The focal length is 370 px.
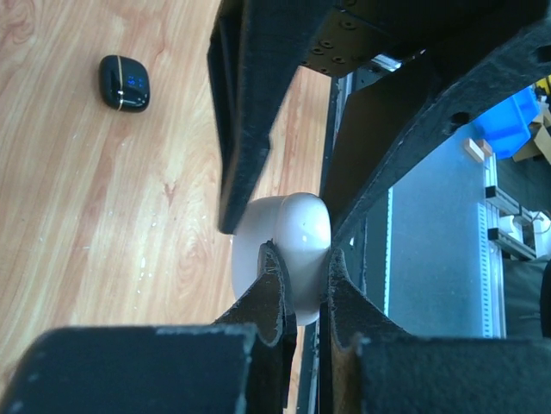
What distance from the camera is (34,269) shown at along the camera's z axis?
1.035ft

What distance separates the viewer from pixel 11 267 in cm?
30.7

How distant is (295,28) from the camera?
9.4cm

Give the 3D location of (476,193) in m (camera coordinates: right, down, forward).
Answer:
(0.481, -0.032, 0.847)

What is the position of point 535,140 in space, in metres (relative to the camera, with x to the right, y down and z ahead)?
(2.311, -0.596, 3.079)

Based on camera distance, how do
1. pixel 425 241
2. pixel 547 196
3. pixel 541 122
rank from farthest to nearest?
1. pixel 547 196
2. pixel 541 122
3. pixel 425 241

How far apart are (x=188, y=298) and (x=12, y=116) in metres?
0.219

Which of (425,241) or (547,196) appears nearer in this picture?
(425,241)

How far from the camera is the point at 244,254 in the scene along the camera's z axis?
161 mm

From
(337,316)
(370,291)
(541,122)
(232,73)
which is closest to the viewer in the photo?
(337,316)

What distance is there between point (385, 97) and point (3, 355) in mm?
326

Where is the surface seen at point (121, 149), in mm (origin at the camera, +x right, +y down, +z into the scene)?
(-147, -55, 374)

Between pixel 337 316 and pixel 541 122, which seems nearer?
pixel 337 316

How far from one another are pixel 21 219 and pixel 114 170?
8.4 centimetres

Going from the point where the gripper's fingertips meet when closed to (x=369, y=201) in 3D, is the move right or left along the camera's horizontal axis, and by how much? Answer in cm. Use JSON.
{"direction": "right", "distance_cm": 2.4}

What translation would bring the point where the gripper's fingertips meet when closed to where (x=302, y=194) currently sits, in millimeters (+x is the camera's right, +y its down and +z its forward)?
(-2, -24, 0)

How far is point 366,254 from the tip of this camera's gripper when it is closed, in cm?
43.5

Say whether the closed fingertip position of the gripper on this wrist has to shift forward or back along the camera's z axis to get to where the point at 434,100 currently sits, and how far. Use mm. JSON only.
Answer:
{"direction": "back", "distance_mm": 36}

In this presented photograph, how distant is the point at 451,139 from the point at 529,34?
81.1 centimetres

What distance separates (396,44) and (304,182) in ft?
1.273

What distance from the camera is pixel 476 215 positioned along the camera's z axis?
82.7 cm

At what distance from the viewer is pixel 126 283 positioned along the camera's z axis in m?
0.354

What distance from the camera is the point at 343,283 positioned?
10.4 cm

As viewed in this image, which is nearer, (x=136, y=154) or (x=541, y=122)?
(x=136, y=154)

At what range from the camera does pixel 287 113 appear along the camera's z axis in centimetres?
51.8

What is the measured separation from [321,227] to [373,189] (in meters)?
0.025

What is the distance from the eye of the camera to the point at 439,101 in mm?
112
